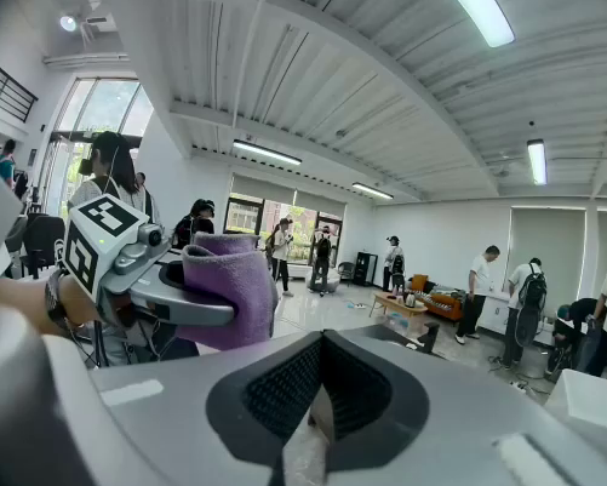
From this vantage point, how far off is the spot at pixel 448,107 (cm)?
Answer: 131.7 cm
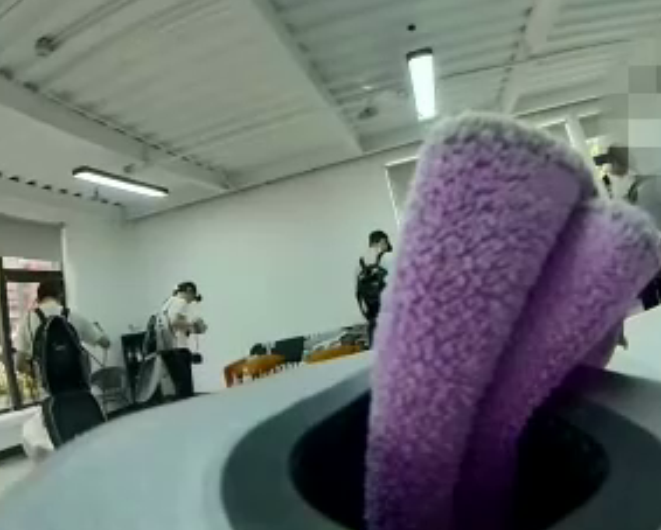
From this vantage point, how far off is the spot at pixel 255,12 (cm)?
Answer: 163.9 cm
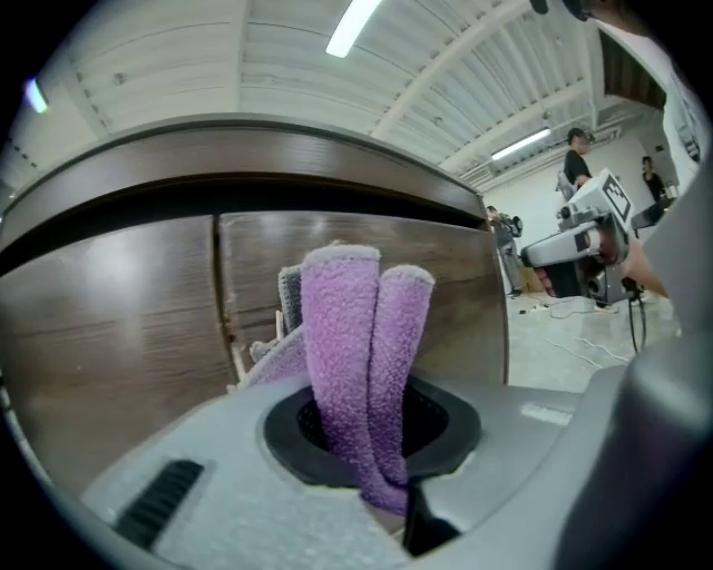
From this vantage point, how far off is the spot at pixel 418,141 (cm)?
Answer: 232.0 cm
